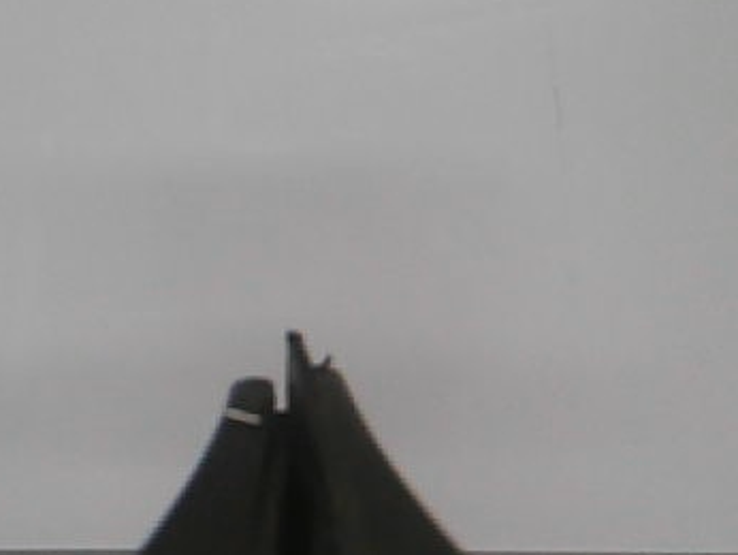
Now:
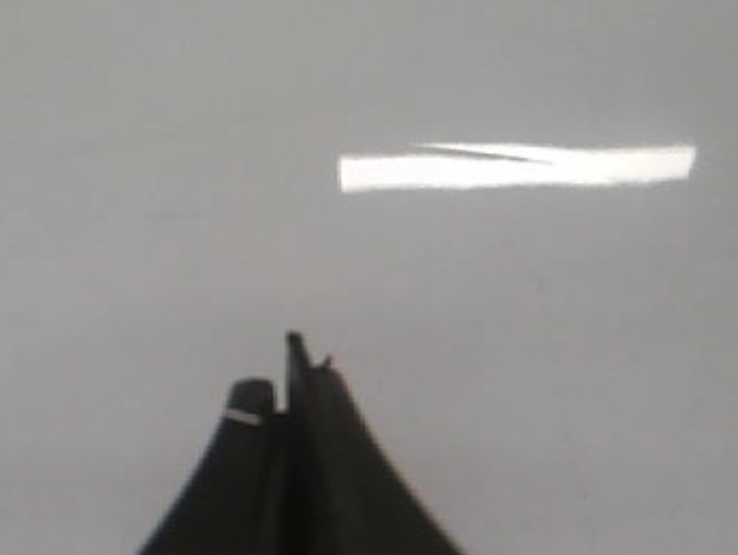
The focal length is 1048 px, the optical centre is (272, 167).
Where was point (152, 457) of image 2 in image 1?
out of view
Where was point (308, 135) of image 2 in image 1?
out of view
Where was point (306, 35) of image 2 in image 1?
out of view
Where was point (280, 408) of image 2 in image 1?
on the gripper
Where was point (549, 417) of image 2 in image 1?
out of view
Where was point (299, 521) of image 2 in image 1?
on the gripper
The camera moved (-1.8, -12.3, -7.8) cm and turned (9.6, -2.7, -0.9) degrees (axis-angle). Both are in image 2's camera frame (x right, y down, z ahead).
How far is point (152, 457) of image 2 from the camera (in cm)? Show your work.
Same point in image 1: out of view, so can't triangulate
Estimated depth ≈ 44.1 cm
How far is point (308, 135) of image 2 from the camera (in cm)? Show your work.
Same point in image 1: out of view, so can't triangulate
Estimated depth ≈ 44.0 cm
